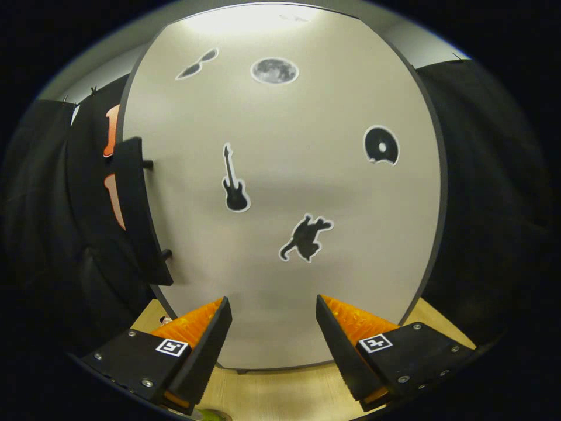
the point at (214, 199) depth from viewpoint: 15 cm
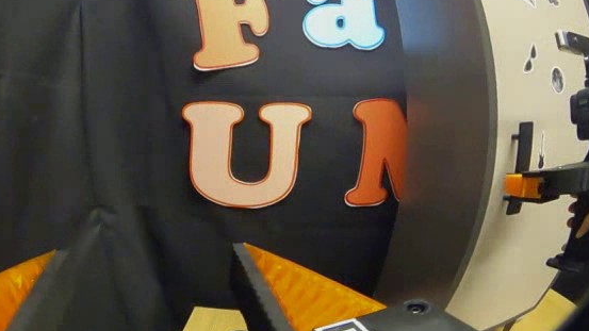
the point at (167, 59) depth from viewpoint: 89 cm
